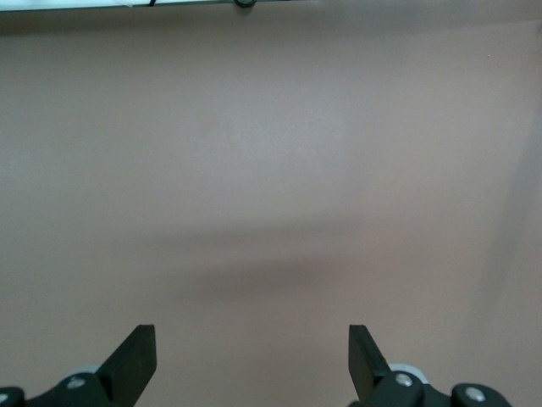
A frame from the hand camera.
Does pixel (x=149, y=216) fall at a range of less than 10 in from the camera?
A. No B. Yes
A
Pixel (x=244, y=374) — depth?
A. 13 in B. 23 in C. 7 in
B
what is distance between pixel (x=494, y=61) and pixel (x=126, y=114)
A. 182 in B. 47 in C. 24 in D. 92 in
C
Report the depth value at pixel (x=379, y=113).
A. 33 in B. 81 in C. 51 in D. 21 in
D
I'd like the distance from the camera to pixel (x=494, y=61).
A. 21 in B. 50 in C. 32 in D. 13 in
A
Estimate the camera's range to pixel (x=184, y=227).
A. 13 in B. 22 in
B
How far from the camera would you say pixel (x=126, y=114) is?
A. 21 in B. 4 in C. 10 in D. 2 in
A
